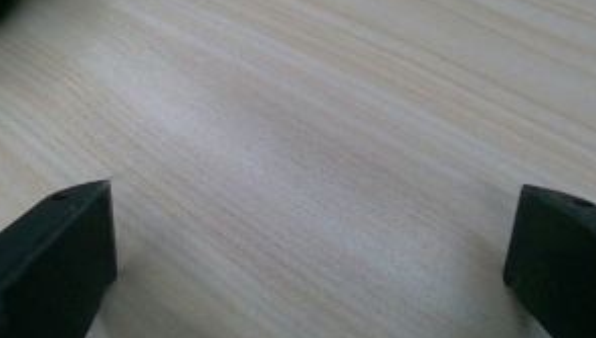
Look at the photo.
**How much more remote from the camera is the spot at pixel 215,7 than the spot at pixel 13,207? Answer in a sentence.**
The distance from the camera to the spot at pixel 215,7 exceeds that to the spot at pixel 13,207 by 35 millimeters.

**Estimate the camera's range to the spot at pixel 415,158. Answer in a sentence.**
The z-distance from the camera to the spot at pixel 415,158 is 117 millimeters.

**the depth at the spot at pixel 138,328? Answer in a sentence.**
The range from the camera to the spot at pixel 138,328 is 93 millimeters.

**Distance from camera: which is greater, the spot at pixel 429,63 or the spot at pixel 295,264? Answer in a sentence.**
Depth comparison of the spot at pixel 429,63 and the spot at pixel 295,264: the farther is the spot at pixel 429,63.

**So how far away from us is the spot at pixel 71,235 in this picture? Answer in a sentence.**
The distance between the lens and the spot at pixel 71,235 is 67 millimeters.

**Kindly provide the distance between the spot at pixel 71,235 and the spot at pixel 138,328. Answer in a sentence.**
Taking depth into account, the spot at pixel 71,235 and the spot at pixel 138,328 are 36 millimeters apart.

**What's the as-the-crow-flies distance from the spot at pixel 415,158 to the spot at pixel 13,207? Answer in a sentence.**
The distance of the spot at pixel 415,158 from the spot at pixel 13,207 is about 102 millimeters.

